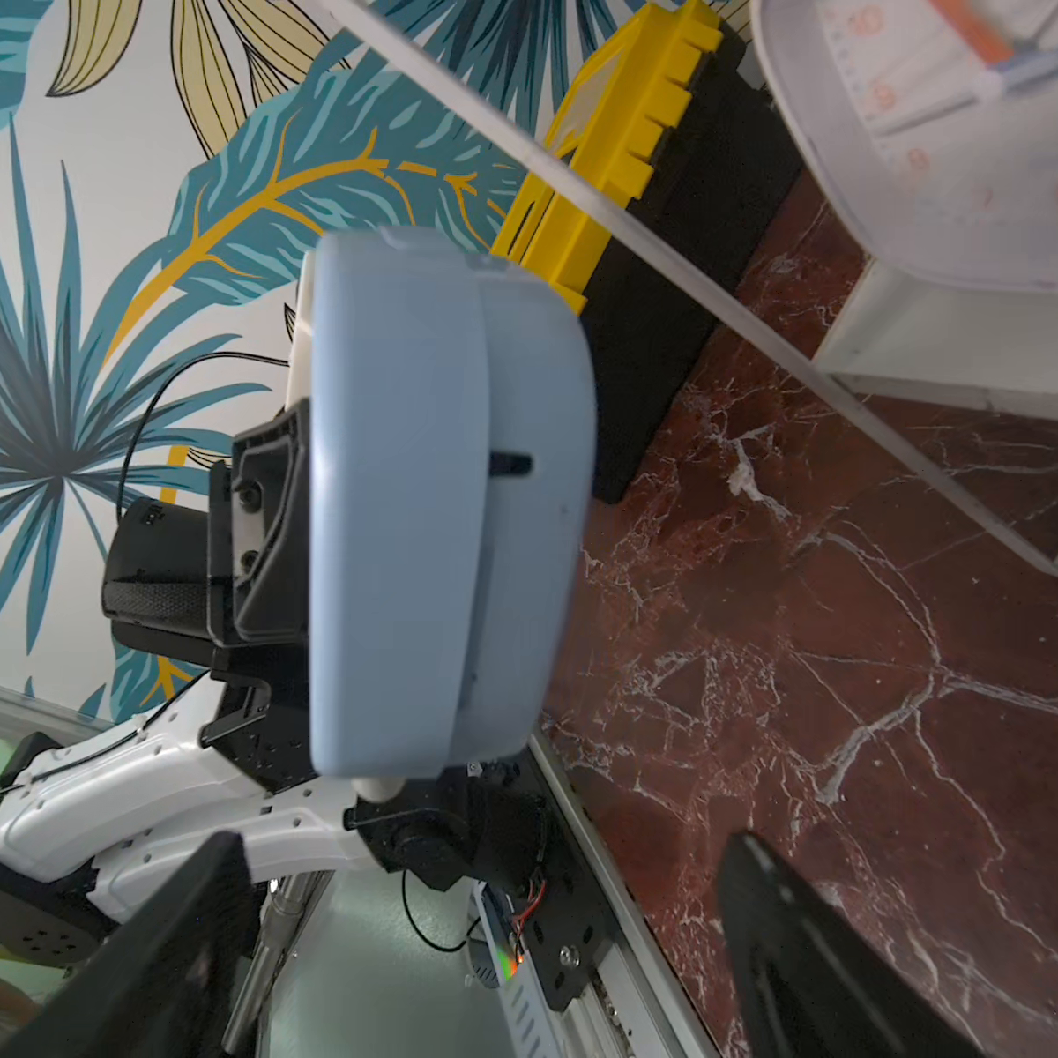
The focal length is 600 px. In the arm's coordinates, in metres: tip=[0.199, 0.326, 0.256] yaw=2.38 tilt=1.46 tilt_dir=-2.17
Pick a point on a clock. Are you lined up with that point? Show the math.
Clock: at (1035, 145)
Going straight down, the gripper lands: right of the image
Error right in the image ≈ 0.129 m (as if seen from straight overhead; perspective puts the point's pixel left of the landing spot)
Error up in the image ≈ 0.092 m
Image right, in the arm's axes = (cos(yaw), sin(yaw)) = (cos(2.38), sin(2.38)) = (-0.724, 0.690)
Image up, in the arm's axes = (-sin(yaw), cos(yaw)) = (-0.690, -0.724)
Move = error right * image right + error up * image up = 0.129 * (-0.724, 0.690) + 0.092 * (-0.690, -0.724) = (-0.157, 0.022) m
Goal = tip + move = (0.199, 0.326) + (-0.157, 0.022) = (0.042, 0.348) m
Length of the move = sqrt((-0.157)^2 + 0.022^2) = 0.159 m
Lined up (within 0.02 m)? 0.159 >= 0.02, so no
